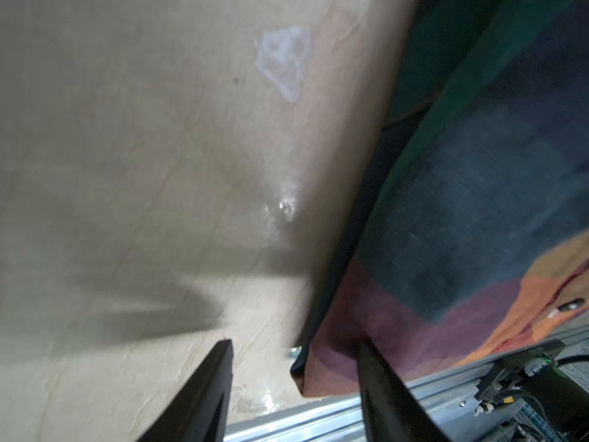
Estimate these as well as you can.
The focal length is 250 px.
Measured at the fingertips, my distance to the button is 0.247 meters.
